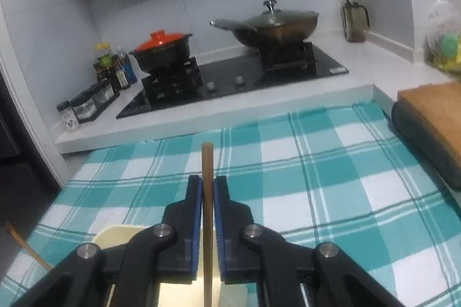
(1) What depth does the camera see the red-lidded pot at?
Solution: Around 81.6cm.
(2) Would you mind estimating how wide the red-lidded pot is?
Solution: Around 20.2cm.
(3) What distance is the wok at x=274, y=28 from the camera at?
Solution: Around 67.3cm.
